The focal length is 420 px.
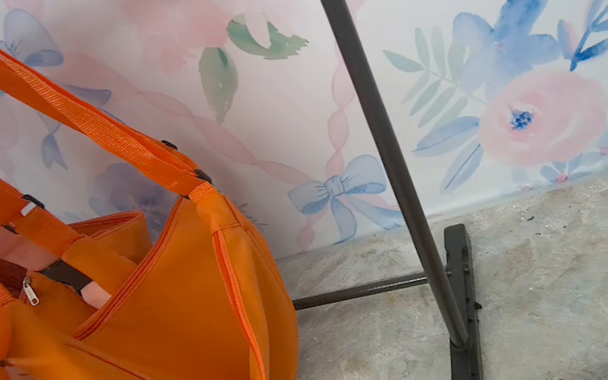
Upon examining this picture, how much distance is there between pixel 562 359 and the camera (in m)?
0.34

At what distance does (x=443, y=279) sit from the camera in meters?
0.32

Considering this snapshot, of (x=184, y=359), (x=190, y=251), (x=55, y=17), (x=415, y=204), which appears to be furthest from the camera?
(x=55, y=17)

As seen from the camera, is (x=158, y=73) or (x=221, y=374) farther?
(x=158, y=73)

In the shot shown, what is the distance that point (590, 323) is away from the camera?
34.6cm

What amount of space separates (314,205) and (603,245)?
37.3 cm

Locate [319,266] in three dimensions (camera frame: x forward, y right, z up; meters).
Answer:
(0.607, 0.026, -0.105)

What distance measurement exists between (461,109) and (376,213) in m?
0.19

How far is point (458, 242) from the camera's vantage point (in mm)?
471

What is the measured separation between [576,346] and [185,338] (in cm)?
37.5

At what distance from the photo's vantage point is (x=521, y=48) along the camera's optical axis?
0.43m

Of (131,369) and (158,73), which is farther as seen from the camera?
(158,73)

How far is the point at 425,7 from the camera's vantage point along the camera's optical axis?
432 mm

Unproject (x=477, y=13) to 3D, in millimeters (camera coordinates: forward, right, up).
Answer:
(422, 181, 170)

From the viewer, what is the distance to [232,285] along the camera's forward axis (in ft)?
1.24

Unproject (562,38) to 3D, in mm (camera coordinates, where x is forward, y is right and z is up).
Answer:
(412, 274, 151)

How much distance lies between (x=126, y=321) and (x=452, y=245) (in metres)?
0.34

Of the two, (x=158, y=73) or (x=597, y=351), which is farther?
(x=158, y=73)

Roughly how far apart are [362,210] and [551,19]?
0.32m

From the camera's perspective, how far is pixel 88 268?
42.2 centimetres

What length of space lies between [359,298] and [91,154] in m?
0.41

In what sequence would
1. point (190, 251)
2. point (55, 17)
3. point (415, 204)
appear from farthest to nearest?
point (55, 17), point (190, 251), point (415, 204)

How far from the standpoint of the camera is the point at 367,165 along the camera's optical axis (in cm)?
55.5
